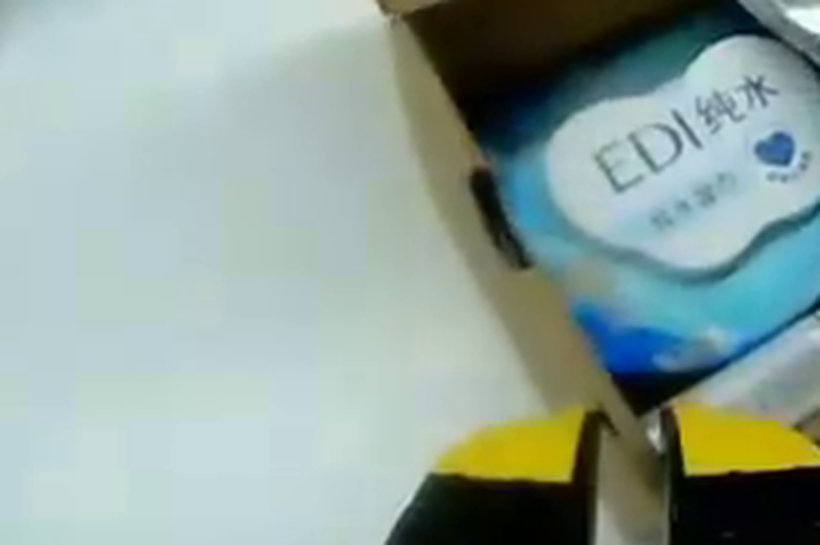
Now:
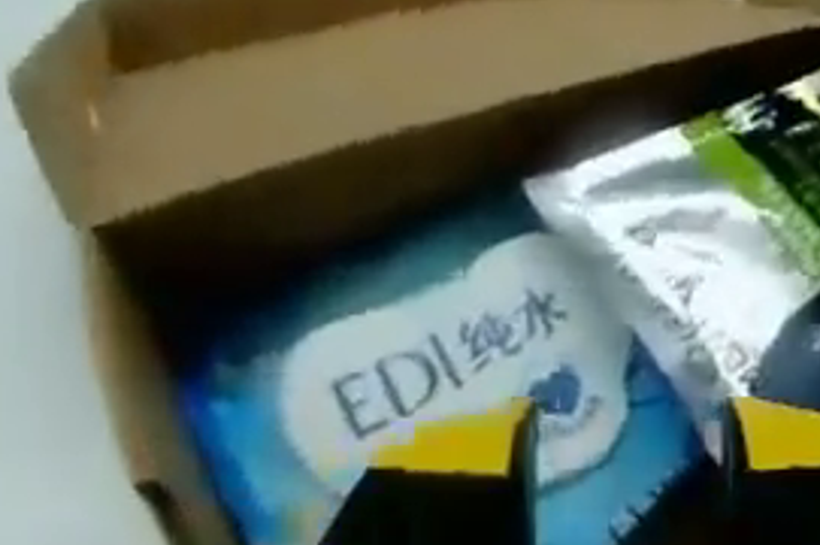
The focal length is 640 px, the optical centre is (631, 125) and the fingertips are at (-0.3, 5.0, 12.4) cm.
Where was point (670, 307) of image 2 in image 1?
out of view
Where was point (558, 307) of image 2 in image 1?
[769, 85]
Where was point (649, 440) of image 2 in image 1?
out of view
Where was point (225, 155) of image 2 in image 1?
out of view
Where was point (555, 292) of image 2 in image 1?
[765, 74]
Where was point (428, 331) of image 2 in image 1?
[669, 107]
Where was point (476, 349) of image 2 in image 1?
[709, 118]
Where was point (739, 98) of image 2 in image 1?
out of view
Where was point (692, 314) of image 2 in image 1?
out of view
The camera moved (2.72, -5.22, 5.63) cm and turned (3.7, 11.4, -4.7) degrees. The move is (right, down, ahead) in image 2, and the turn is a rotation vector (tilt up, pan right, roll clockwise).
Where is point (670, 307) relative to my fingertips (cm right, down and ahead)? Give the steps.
In image 1: out of view, so can't triangulate
Depth ≈ 17.6 cm
Right of the camera = (x − centre x) × depth / focal length = (670 − 631) × 17.6 / 640 = 1.1 cm
Down from the camera = (y − centre y) × depth / focal length = (307 − 125) × 17.6 / 640 = 5.0 cm
From the fingertips = (right, down, depth) − fingertips = (1.1, 5.0, 17.6) − (-0.3, 5.0, 12.4) = (1.4, 0.0, 5.2) cm
Between the fingers? no
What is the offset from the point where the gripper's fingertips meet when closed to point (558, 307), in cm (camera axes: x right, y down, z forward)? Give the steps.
In image 1: (769, 85)
Lens distortion: small
Without the rotation = (769, 85) rotated by (-3.7, -11.4, 4.7) degrees = (641, 133)
Parallax in y = 133 − 307 = -174 px
Pixels from centre = 133 − 125 = 8 px
Depth = (focal length × move down − pixels from centre × move ahead) / parallax = (640 × (-5.22) − 8 × 5.63) / (-174) = (-3340.8 − 45.04) / (-174) = -3385.84 / (-174) = 19.5 cm
Right of the camera ≈ -2.3 cm
Down from the camera ≈ 5.7 cm
From the fingertips = (right, down, depth) − fingertips = (-2.3, 5.7, 19.5) − (-0.3, 5.0, 12.4) = (-2.0, 0.7, 7.1) cm
Between the fingers? no
